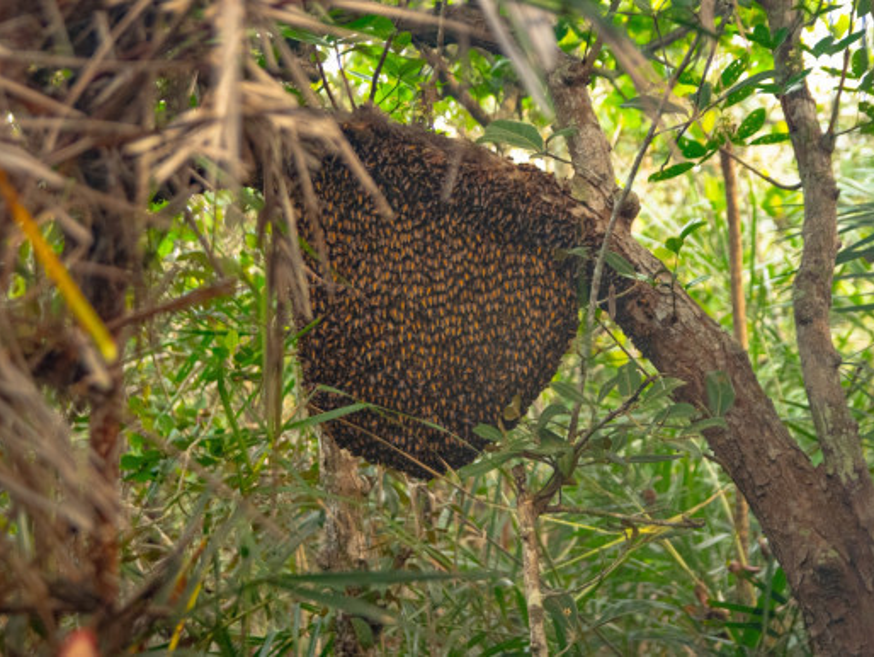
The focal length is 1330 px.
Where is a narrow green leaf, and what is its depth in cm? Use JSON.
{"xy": [327, 416], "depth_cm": 192.9}
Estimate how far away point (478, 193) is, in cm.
207.2
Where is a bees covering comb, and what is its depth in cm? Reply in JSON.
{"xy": [434, 295], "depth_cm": 207.9}
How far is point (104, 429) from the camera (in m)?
1.34
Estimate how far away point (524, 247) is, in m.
2.13
